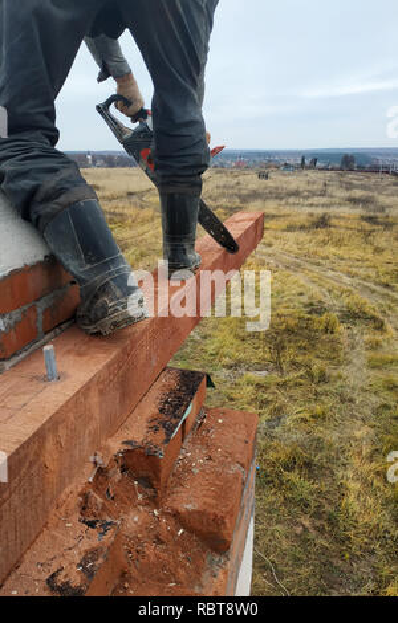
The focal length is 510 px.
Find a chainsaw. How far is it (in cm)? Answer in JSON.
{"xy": [146, 162], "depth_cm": 177.2}
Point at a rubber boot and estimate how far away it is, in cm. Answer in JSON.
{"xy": [96, 269], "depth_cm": 108.2}
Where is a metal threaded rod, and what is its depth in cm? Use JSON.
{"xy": [51, 363], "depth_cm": 99.3}
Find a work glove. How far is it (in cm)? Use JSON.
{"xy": [129, 94], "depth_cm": 176.3}
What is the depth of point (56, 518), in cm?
95.2
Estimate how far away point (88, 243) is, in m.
1.07
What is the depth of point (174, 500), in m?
1.11
